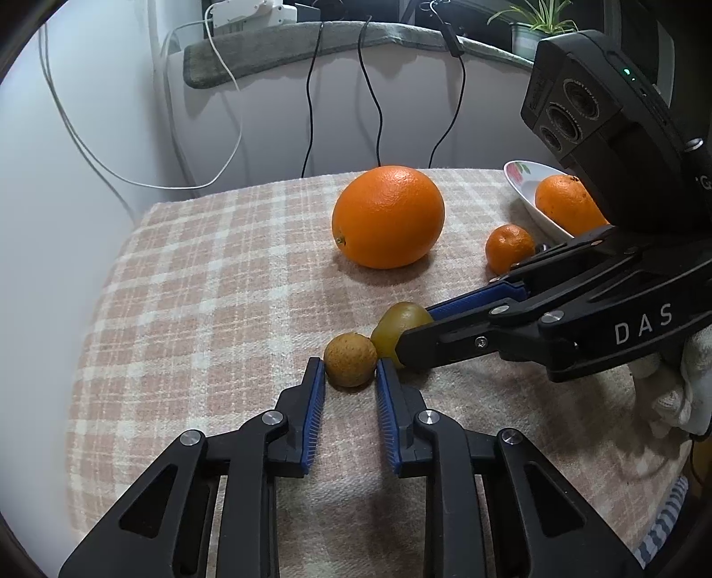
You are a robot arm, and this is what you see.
The small brown fruit at pixel column 349, row 359 and the plate at pixel column 523, row 185: which is further from the camera?
the plate
The checked cloth at pixel column 200, row 285 is how far from the camera?
approximately 6.7 inches
Please report the distance between the lens and the spot at column 239, row 230.
approximately 8.2 inches
Is the spot at column 216, row 122 or the spot at column 156, row 226 the nearer one?
the spot at column 156, row 226
